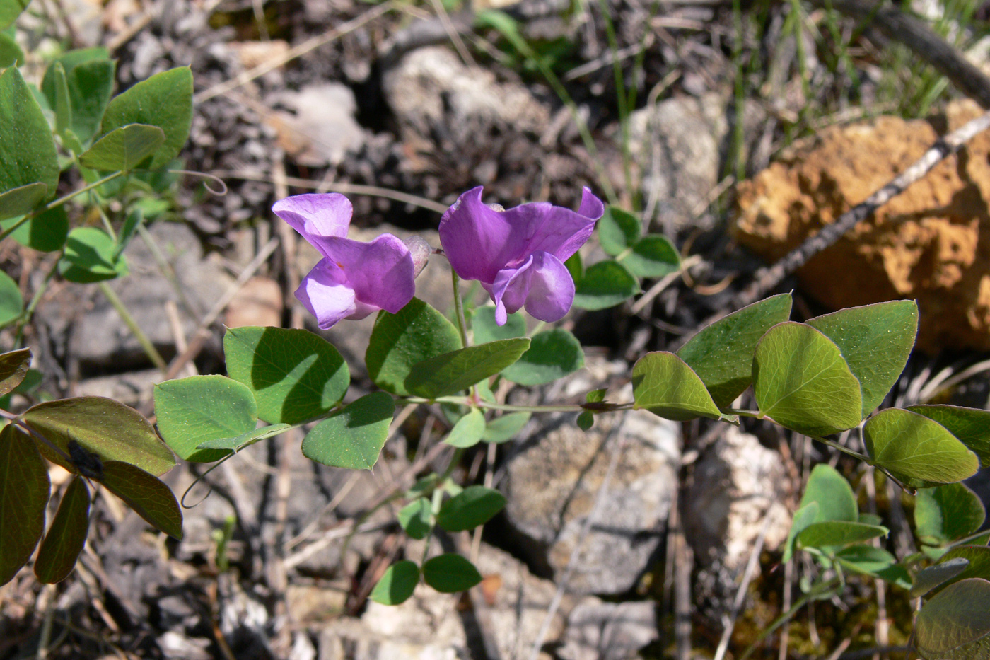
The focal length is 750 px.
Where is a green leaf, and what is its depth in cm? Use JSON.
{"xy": [99, 432], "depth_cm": 14.6}
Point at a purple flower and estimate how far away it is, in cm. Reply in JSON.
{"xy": [519, 250], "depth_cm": 14.3}
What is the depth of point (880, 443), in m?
0.15
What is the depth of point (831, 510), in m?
0.20
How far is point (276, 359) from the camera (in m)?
0.15
